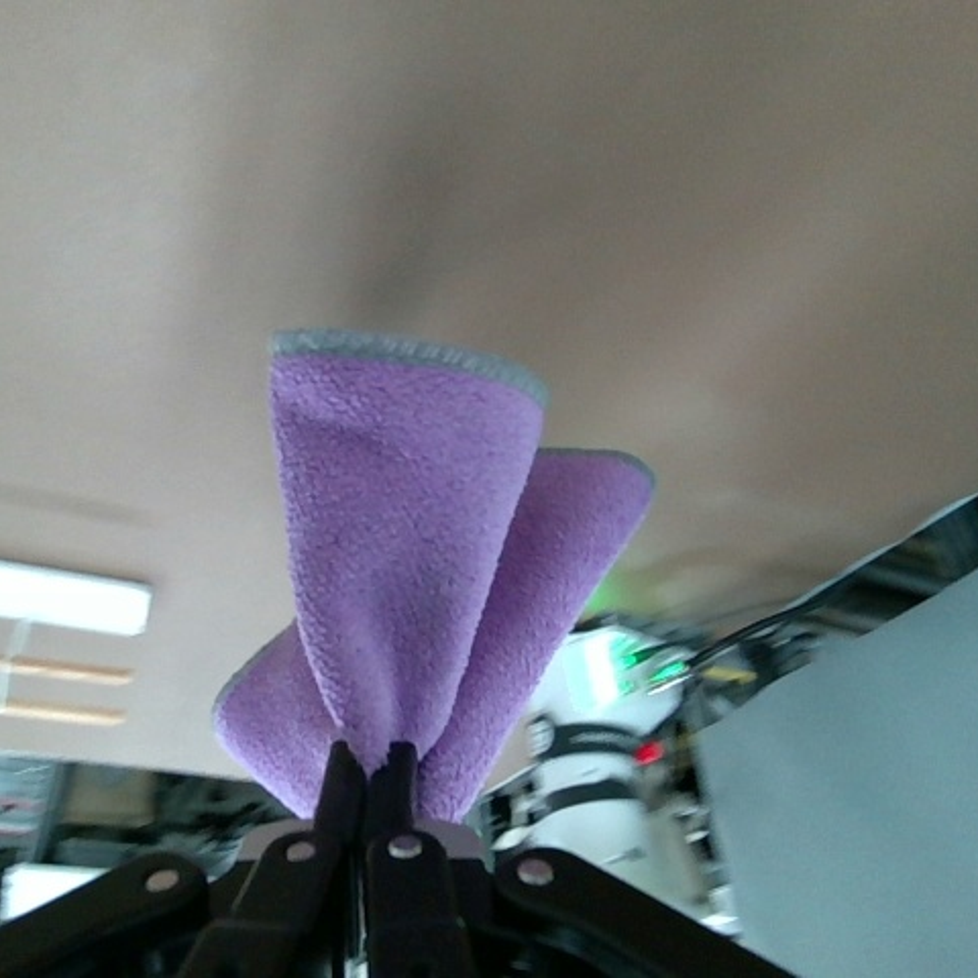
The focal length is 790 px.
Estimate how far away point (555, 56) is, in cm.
42.7
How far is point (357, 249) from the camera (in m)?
0.523
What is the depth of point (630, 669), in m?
0.935
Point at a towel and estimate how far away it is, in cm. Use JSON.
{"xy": [451, 549], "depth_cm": 16.1}
